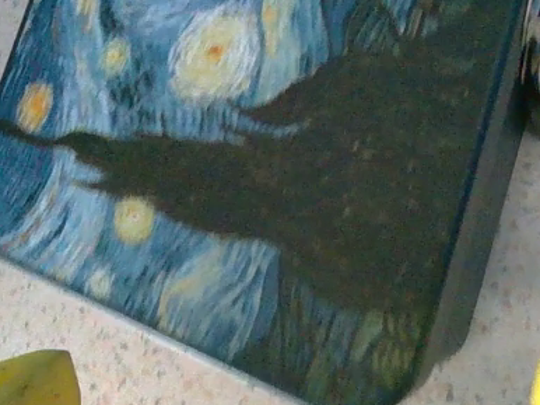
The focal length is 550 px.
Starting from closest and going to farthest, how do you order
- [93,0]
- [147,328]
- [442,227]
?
1. [442,227]
2. [147,328]
3. [93,0]

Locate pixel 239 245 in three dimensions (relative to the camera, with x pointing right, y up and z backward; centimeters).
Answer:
(-0.6, -0.9, -11.1)

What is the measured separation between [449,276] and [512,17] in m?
0.05

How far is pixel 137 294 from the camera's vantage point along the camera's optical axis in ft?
0.39

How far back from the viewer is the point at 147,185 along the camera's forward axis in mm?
123

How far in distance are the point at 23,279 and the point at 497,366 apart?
0.629ft

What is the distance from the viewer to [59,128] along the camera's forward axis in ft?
0.46

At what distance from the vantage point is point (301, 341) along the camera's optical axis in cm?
10.3

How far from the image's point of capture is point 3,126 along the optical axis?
149 mm

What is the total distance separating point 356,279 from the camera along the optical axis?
10.0cm

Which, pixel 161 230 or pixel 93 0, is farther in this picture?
pixel 93 0

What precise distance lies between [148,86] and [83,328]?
131 mm

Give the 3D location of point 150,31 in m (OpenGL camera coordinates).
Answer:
(-0.028, 0.041, -0.129)

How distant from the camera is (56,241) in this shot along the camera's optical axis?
13.3cm

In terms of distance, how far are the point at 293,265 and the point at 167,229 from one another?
3.1 cm

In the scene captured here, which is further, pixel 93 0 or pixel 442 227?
pixel 93 0

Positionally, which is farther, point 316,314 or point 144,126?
point 144,126

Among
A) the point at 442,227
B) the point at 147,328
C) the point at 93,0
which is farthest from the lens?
the point at 93,0

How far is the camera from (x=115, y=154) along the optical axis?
0.423 feet

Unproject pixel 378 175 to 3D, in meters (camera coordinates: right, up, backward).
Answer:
(0.020, 0.005, -0.100)

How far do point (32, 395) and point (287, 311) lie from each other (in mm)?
44

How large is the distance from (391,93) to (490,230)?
65 mm

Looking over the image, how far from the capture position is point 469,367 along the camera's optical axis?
15.8 centimetres
